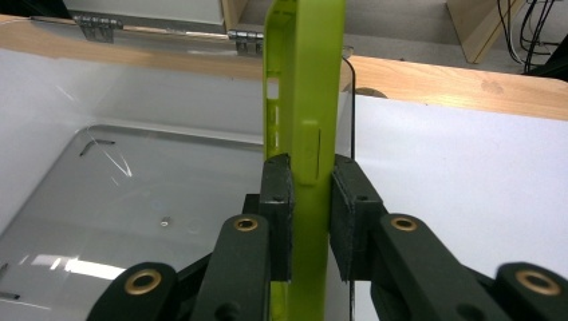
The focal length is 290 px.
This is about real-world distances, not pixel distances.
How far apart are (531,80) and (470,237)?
261 millimetres

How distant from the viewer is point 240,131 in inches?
10.43

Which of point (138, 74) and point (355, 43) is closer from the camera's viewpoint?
point (138, 74)

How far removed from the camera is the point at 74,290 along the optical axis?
0.604 ft

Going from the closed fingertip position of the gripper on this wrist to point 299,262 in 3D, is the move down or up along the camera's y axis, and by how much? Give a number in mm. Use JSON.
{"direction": "down", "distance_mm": 25}

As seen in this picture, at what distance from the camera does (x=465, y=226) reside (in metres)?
0.215

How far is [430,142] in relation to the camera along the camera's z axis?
0.859ft

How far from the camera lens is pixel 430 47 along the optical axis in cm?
142.2

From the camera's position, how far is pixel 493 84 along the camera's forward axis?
0.341 metres

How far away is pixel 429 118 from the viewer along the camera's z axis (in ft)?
0.916

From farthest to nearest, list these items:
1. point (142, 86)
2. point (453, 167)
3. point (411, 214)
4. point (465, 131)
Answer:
1. point (142, 86)
2. point (465, 131)
3. point (453, 167)
4. point (411, 214)

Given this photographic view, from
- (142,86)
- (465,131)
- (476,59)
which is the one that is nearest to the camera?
(465,131)

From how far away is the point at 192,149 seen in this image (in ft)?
0.827

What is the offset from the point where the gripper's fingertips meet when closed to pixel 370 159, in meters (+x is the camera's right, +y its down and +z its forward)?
(0.066, -0.007, 0.137)

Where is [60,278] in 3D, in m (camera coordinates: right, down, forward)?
(-0.145, 0.078, 0.188)

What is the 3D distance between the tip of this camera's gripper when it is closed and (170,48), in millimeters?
143

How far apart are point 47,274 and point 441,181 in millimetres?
294

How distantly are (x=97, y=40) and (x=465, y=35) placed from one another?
166.0 cm

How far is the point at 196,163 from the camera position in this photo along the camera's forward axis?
0.799 ft

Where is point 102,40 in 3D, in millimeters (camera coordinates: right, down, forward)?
(-121, -80, 193)

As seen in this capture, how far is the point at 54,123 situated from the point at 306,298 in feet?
0.957

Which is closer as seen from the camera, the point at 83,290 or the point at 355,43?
the point at 83,290

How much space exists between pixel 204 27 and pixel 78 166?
130.7 centimetres

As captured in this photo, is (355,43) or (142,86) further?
(355,43)

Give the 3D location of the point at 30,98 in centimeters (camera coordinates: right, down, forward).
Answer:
(-25.0, -6.1, 28.5)

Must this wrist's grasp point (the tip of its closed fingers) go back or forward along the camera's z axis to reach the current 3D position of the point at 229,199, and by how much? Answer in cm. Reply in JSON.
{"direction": "forward", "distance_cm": 11.2}

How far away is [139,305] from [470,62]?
5.462ft
